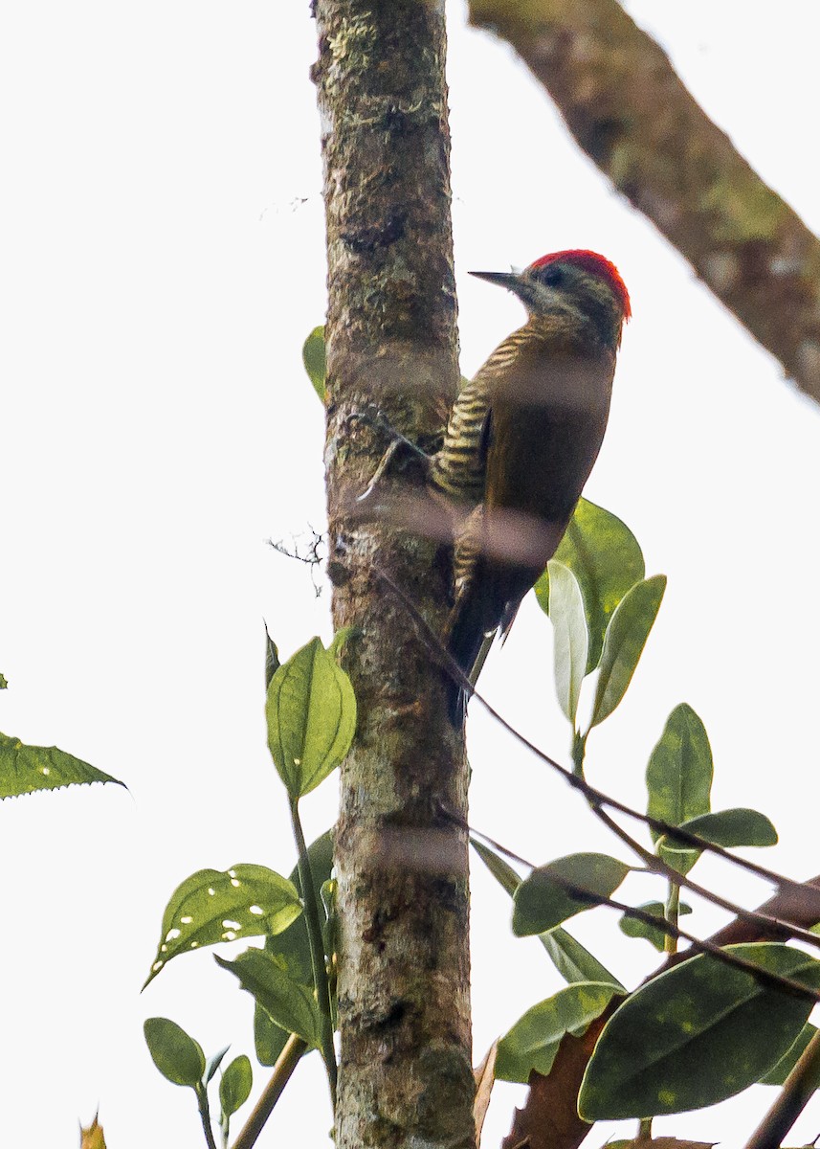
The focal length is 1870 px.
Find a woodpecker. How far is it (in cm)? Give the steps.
Pixel: (526, 443)
Endpoints: (454, 723), (585, 251)
Size in the image = √((585 − 454)² + (723 − 251)²) = 490 px
Physical size ≈ 16.5 cm
Distance from the camera = focal length × physical size ÷ size in the image = 1870 × 16.5 ÷ 490 = 63.0 cm
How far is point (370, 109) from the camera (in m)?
0.530
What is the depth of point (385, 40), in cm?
53.4
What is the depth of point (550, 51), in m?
0.281
